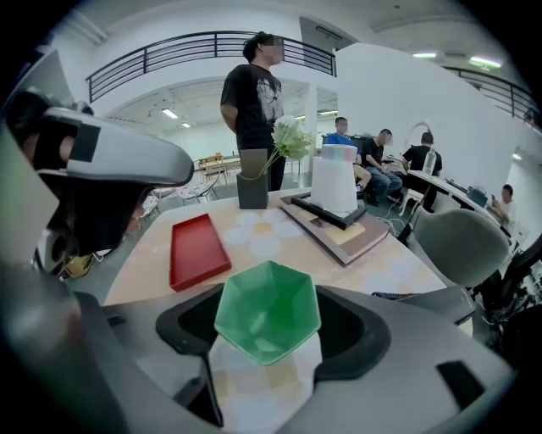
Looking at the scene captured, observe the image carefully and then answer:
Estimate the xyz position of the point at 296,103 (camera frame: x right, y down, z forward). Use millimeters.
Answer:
(791, -3644, 3069)

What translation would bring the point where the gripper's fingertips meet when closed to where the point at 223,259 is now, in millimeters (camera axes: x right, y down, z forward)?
(-75, 12, 105)

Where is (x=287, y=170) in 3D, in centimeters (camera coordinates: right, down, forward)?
(47.7, -150.1, 355.2)

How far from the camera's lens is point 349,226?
9.01 inches

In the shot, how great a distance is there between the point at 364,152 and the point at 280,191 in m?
2.051

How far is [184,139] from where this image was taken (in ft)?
12.141

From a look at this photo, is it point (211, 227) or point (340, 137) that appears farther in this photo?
point (340, 137)

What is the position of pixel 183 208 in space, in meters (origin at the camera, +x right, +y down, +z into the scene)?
(-0.306, -0.047, 0.396)

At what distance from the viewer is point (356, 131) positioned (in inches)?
88.60

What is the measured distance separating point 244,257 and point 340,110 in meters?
3.974

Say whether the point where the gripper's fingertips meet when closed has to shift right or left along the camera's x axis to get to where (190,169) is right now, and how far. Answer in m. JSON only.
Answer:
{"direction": "left", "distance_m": 0.049}

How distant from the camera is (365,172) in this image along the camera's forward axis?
1436 mm

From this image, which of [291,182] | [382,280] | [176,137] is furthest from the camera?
[176,137]

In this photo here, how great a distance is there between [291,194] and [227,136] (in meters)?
5.122

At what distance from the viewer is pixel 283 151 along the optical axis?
0.342 meters

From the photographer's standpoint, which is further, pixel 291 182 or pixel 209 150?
pixel 209 150

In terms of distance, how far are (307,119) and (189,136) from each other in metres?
4.101

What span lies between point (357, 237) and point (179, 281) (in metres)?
0.314

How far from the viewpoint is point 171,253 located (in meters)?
0.215

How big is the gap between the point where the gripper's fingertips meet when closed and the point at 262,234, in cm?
16.9

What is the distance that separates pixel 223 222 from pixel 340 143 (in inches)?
78.38

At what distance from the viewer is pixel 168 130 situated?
10.849 feet

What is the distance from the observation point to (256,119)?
2.076 feet

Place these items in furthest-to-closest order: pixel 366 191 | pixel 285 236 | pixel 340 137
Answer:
pixel 366 191 → pixel 340 137 → pixel 285 236

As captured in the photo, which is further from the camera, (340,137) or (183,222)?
(340,137)

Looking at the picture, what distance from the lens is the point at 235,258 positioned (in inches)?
8.57

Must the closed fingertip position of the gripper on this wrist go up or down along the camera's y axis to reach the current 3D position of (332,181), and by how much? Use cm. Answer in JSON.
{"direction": "up", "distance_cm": 13.3}
